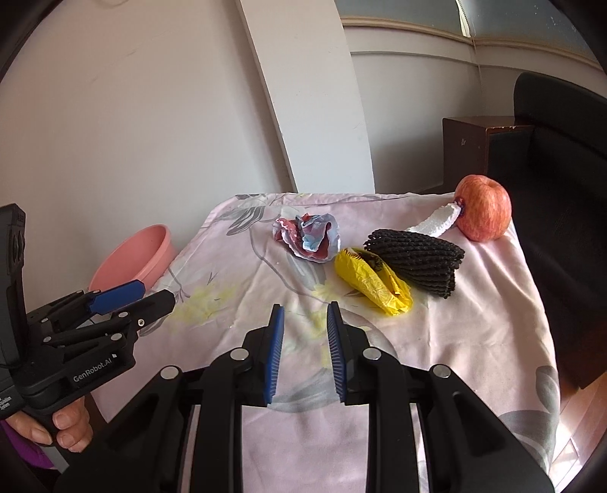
- point column 403, row 122/point column 138, row 388 closer to camera: Point column 138, row 388.
- point column 279, row 205 distance from lens: 397 mm.
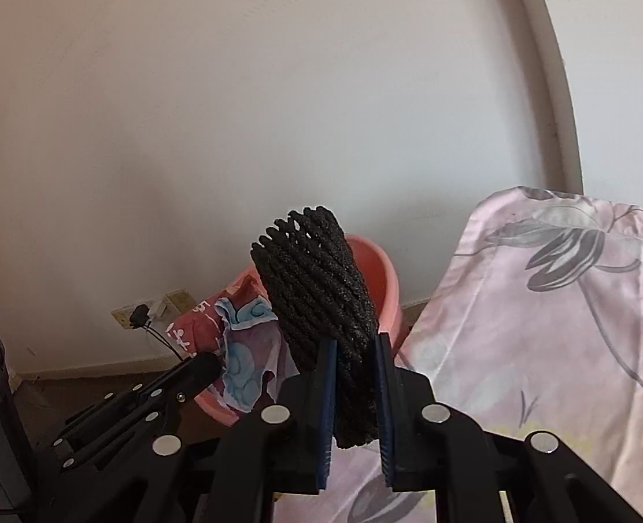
- point column 470, row 316/point column 236, row 61 closer to camera: Point column 470, row 316.
- point column 181, row 48 distance from lens: 557 mm.
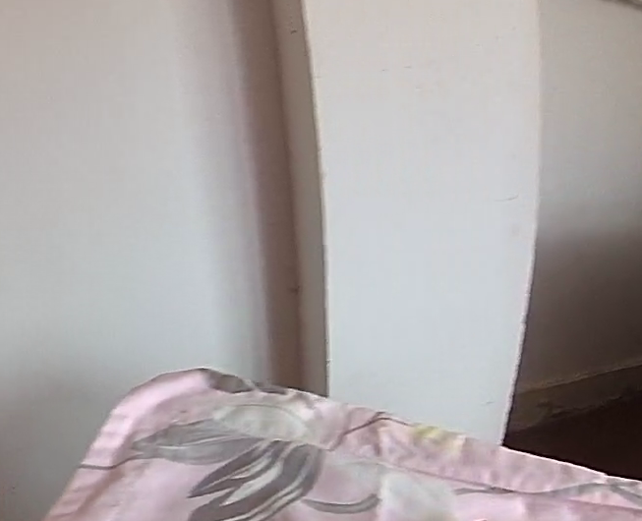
- point column 451, row 492/point column 580, row 328 closer to camera: Point column 451, row 492.
- point column 146, row 27 distance from lens: 593 mm.
